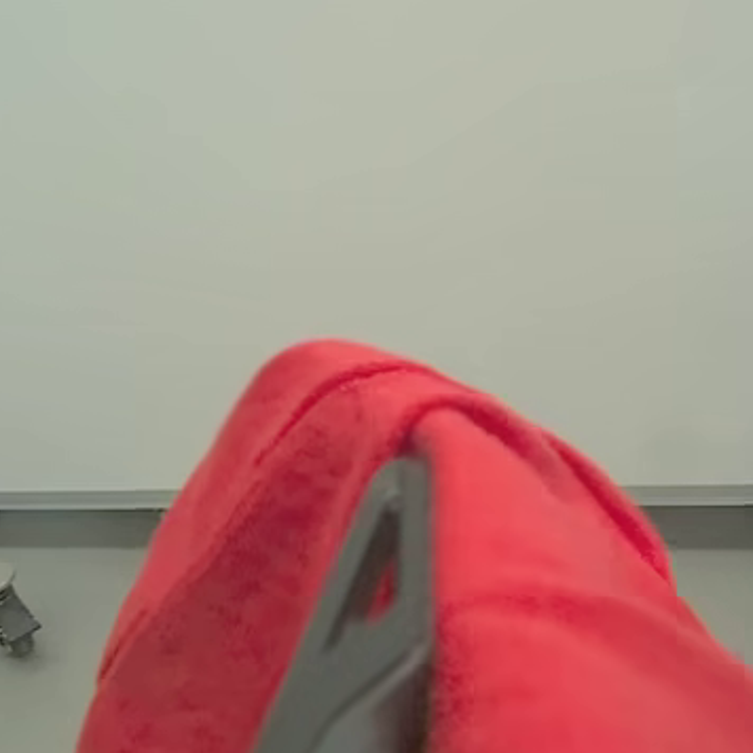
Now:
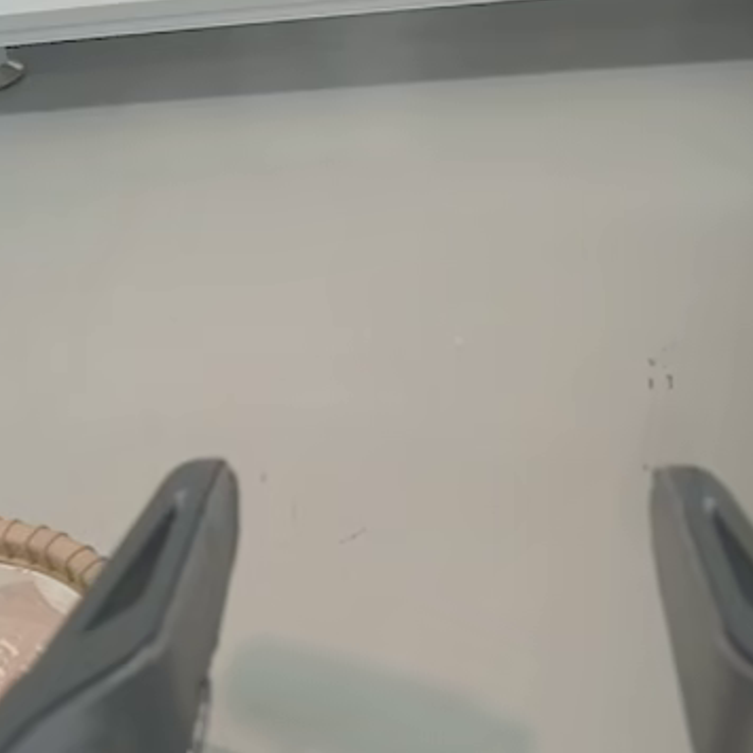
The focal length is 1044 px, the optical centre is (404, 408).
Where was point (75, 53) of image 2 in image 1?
hidden
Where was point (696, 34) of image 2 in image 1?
[748, 531]
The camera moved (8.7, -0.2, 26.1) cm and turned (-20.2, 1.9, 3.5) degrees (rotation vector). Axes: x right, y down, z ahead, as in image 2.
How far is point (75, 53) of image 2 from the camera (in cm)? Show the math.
Same point in image 1: hidden, so can't triangulate
Depth by eye: about 77.0 cm
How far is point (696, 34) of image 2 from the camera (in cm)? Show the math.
Same point in image 1: (748, 531)
Lens distortion: small
With the camera's turn undone = (748, 531) rotated by (20.2, -1.9, -3.5) degrees = (713, 138)
Shift in y = 138 - 34 = 104 px
Pixels from centre = 138 - 408 = -270 px
Depth = (focal length * move down - pixels from centre * move ahead) / shift = (1044 * (-0.2) - (-270) * 26.1) / 104 = (-208.8 - (-7047)) / 104 = 6838.2 / 104 = 65.8 cm
